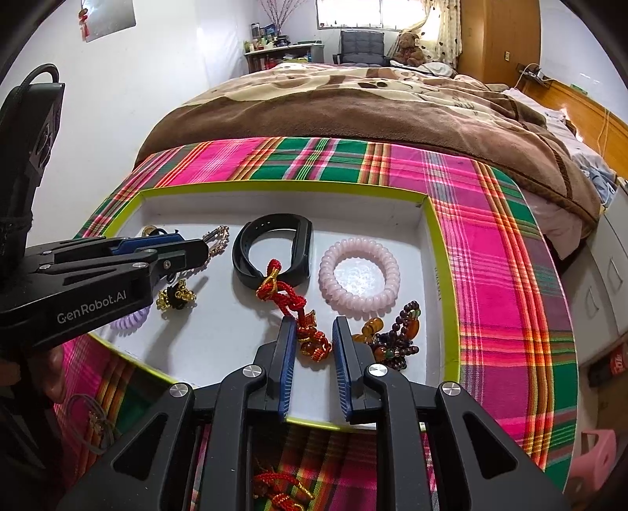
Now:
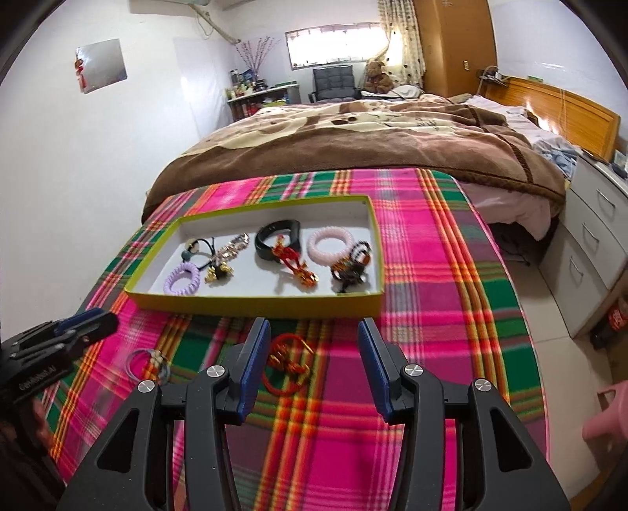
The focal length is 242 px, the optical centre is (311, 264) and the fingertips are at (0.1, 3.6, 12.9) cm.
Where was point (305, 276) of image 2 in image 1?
[310, 341]
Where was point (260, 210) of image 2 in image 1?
[252, 192]
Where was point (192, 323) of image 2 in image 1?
[136, 376]
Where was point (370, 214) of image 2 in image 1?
[426, 226]
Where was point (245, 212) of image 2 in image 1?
[231, 191]
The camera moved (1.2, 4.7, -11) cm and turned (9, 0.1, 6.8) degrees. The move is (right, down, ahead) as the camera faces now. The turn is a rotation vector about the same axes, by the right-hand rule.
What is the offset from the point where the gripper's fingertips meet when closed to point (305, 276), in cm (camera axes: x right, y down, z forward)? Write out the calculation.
Match in image 1: (310, 341)
Lens distortion: small
Corrected for the turn = (310, 341) rotated by (-9, -0.1, -6.8) degrees = (322, 385)
Disparity in y = 385 - 276 = 109 px
Pixels from centre = 385 - 264 = 121 px
Depth = (focal length × move down - pixels from centre × move ahead) / disparity = (242 × 4.7 - 121 × (-11)) / 109 = (1137.4 - (-1331)) / 109 = 2468.4 / 109 = 22.6 cm
Right of the camera = (x - centre x) × depth / focal length = (305 - 311) × 22.6 / 242 = -0.6 cm
Down from the camera = (y - centre y) × depth / focal length = (276 - 264) × 22.6 / 242 = 1.1 cm
From the fingertips = (right, down, depth) - fingertips = (-0.6, 1.1, 22.6) - (0.1, 3.6, 12.9) = (-0.7, -2.5, 9.7) cm
Would the fingertips close on that exact spot? no
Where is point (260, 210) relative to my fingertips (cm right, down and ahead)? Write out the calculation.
Match in image 1: (252, 192)
Lens distortion: small
Corrected for the turn = (252, 192) rotated by (-9, -0.1, -6.8) degrees = (248, 239)
Disparity in y = 239 - 210 = 29 px
Pixels from centre = 239 - 264 = -25 px
Depth = (focal length × move down - pixels from centre × move ahead) / disparity = (242 × 4.7 - (-25) × (-11)) / 29 = (1137.4 - 275) / 29 = 862.4 / 29 = 29.7 cm
Right of the camera ≈ -6.5 cm
Down from the camera ≈ -6.8 cm
From the fingertips = (right, down, depth) - fingertips = (-6.5, -6.8, 29.7) - (0.1, 3.6, 12.9) = (-6.6, -10.4, 16.8) cm
Would the fingertips close on that exact spot? no
